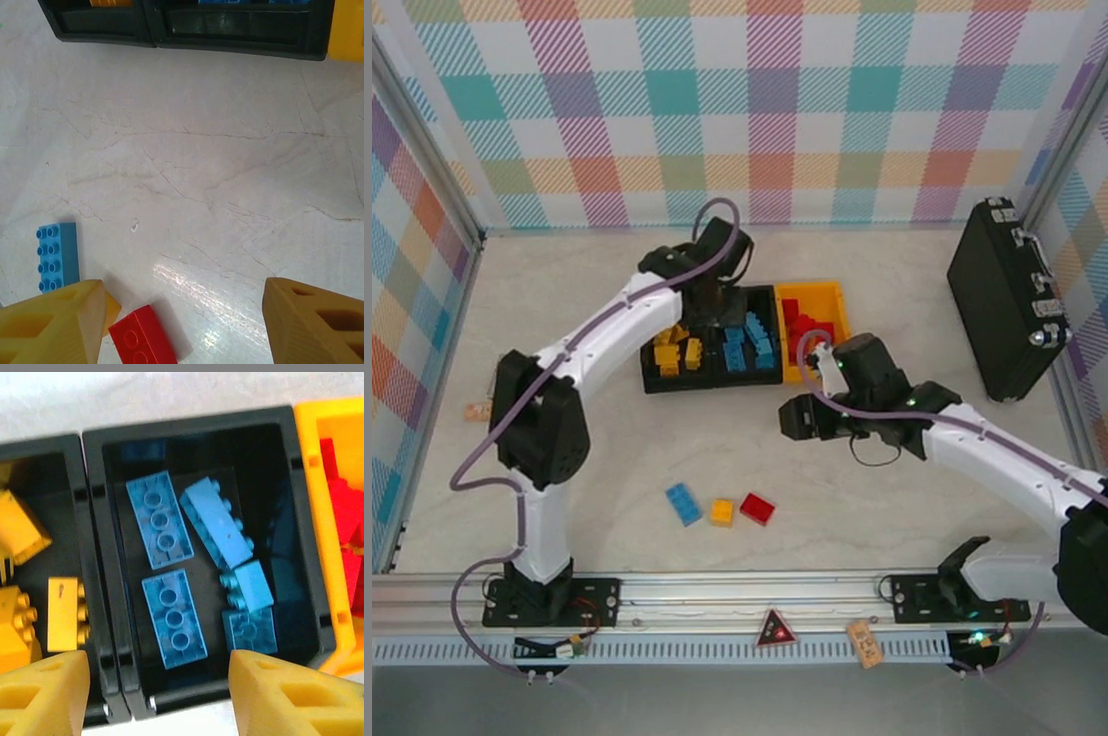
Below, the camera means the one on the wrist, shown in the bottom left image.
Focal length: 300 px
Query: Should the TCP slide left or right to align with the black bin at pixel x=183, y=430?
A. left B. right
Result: B.
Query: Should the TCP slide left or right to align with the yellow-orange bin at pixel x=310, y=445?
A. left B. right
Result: B.
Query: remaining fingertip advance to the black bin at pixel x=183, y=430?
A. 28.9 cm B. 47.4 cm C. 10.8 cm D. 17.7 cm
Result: C.
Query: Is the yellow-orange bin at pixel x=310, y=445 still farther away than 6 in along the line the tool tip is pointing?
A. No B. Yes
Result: A.
